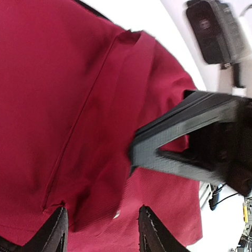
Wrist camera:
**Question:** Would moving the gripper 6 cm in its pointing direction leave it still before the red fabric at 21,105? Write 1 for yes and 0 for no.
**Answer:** 1

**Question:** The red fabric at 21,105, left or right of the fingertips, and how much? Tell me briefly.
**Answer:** Close to 7.8 cm to the left.

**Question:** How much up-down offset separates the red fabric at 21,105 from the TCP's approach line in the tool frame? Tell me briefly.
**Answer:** Offset is 3.6 cm up.

